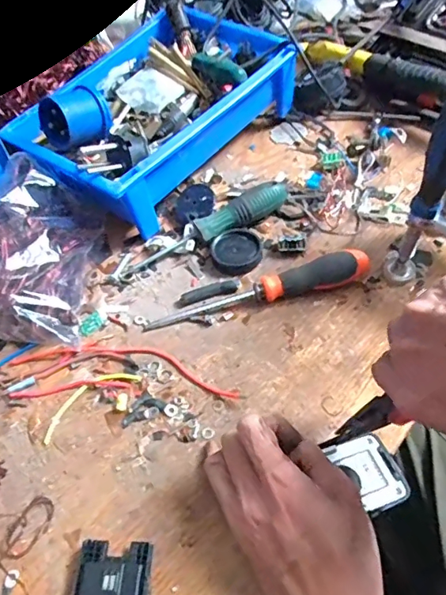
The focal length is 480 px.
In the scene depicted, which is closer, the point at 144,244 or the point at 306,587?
the point at 306,587

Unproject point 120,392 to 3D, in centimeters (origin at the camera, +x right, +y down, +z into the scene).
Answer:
(-9.0, 8.3, 41.9)

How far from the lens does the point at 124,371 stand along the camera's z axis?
0.43 m

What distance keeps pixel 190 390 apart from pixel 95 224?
8.94 inches

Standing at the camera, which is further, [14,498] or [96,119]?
[96,119]

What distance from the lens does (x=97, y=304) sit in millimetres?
483

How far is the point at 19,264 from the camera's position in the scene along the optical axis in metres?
0.45

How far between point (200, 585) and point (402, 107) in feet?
1.94

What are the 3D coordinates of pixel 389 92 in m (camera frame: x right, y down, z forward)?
(0.218, -0.270, 0.627)

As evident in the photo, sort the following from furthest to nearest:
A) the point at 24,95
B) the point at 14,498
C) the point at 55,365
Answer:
the point at 24,95 → the point at 55,365 → the point at 14,498

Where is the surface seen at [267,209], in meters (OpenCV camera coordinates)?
(0.048, -0.094, 0.513)

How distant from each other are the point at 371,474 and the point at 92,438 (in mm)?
224

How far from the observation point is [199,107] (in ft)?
1.91

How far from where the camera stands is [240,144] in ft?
2.04

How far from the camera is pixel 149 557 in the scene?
33.3cm

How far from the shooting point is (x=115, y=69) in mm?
606

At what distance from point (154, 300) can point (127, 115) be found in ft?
0.81

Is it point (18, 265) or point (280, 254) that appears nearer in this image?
point (18, 265)

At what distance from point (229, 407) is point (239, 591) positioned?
133 mm

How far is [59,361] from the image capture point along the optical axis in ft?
1.47

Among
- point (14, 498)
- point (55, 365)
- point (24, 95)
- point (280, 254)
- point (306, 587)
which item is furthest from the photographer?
point (24, 95)

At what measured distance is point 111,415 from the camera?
16.11 inches

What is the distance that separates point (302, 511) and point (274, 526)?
0.068 feet
